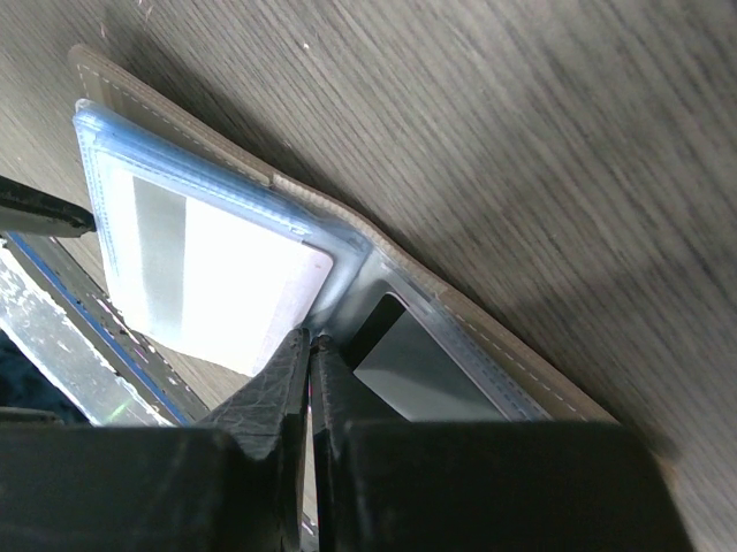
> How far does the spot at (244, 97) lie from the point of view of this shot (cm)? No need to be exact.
Looks like 11 centimetres.
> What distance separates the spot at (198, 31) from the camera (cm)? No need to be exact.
10 centimetres, roughly.
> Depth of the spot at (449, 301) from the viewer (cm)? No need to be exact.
Depth: 10 centimetres.
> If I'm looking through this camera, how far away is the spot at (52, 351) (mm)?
Depth: 495 millimetres.
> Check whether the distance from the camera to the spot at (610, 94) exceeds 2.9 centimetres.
Yes
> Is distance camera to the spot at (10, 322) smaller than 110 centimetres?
Yes
